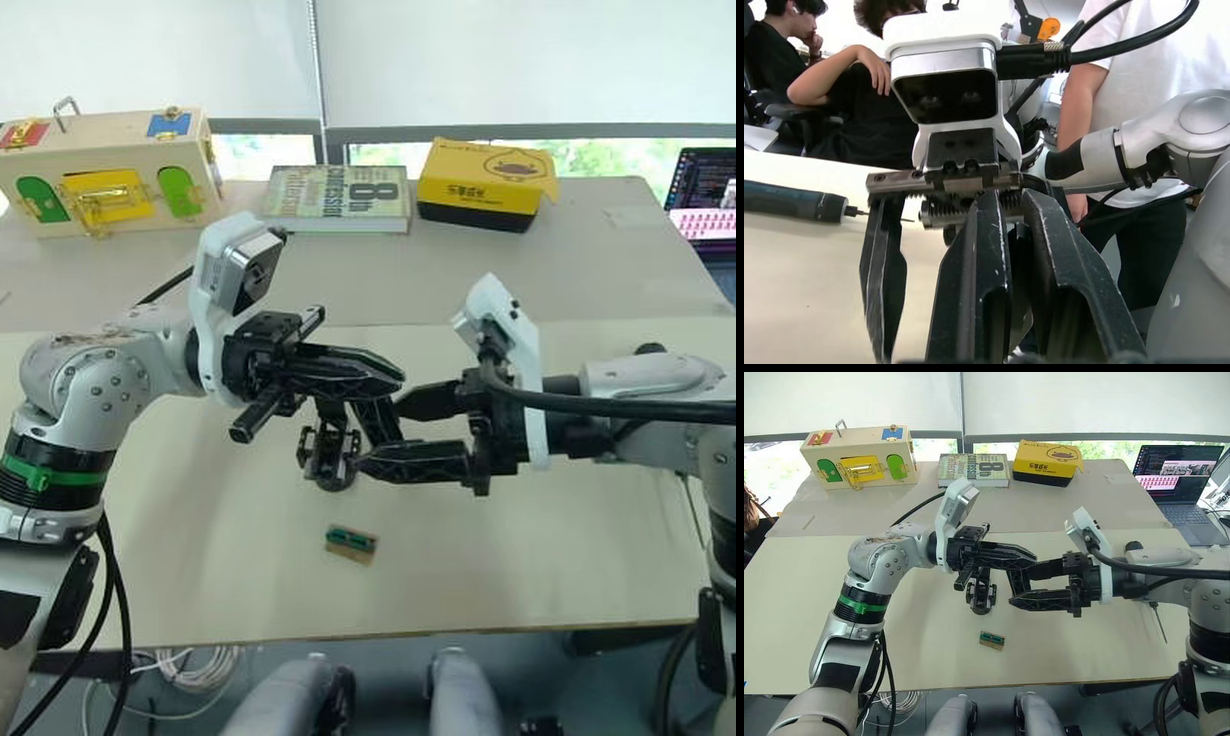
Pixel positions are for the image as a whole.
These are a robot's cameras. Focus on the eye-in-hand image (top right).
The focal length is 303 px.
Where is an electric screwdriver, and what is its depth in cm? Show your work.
Position in the image: (790, 202)
Edge pixels: (802, 219), (807, 190)
Span in the image = √((807 − 802)² + (219 − 190)²) = 29 px
Physical span ≈ 3.7 cm
Depth = focal length × physical span / span in the image = 303 × 3.7 / 29 = 38.7 cm
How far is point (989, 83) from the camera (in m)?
0.122
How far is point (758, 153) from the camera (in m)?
0.520
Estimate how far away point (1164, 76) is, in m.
0.685
